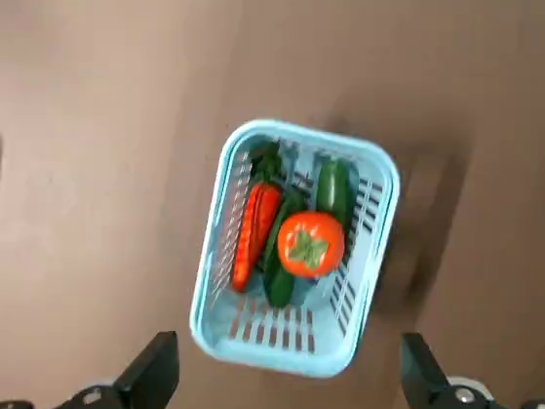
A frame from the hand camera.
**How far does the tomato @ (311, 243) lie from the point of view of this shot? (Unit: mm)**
roughly 485 mm

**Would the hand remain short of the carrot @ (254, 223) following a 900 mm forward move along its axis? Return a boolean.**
false

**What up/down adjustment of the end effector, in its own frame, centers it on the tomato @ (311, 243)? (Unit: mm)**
down: 34 mm

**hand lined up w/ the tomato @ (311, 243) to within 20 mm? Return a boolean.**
false

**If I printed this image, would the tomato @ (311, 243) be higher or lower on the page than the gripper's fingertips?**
higher

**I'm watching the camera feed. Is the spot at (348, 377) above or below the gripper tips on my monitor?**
below

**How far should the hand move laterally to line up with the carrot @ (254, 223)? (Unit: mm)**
left: 74 mm

